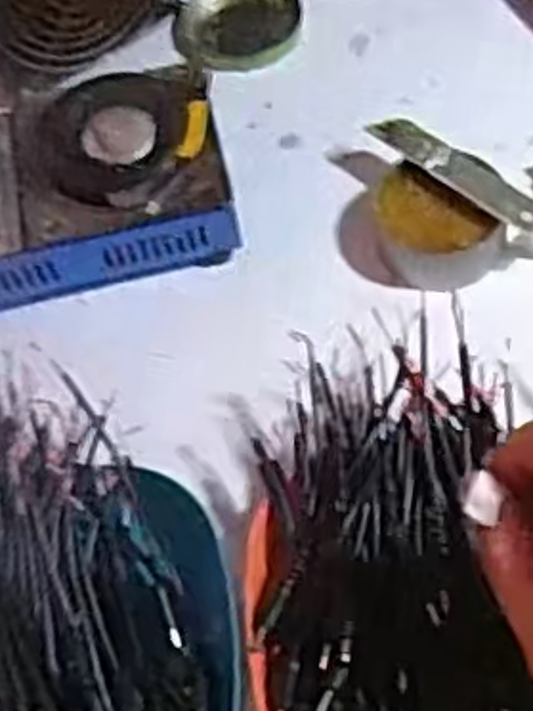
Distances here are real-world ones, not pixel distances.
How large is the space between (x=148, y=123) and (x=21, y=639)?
0.761 ft

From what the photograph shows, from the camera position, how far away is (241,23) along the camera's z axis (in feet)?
2.03

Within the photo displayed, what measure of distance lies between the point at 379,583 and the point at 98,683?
0.357 feet

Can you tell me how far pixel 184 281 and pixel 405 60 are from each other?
179 millimetres

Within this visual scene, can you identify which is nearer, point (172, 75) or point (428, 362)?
point (428, 362)

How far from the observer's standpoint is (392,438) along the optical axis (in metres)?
0.44

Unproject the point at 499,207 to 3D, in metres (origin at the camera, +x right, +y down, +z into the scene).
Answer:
(0.107, -0.068, 0.501)

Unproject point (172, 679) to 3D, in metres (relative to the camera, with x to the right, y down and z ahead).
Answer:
(-0.034, 0.120, 0.422)

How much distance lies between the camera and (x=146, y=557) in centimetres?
44.7

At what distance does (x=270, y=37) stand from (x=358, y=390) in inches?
10.06

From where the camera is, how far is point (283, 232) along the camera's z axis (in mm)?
548

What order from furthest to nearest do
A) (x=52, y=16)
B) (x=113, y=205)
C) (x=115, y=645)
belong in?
(x=52, y=16) → (x=113, y=205) → (x=115, y=645)

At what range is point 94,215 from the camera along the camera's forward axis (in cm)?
51.0

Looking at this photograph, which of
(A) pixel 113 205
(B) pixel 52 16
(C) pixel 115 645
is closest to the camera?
(C) pixel 115 645

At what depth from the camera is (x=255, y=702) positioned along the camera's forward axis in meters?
0.41

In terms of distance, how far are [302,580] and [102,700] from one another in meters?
0.08

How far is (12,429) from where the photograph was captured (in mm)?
455

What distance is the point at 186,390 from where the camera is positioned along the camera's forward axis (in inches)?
20.07

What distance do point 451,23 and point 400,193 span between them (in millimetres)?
141

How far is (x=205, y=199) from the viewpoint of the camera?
0.52 metres

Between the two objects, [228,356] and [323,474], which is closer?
[323,474]

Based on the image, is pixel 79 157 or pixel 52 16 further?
pixel 52 16

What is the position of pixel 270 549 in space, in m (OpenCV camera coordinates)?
(0.002, 0.075, 0.434)
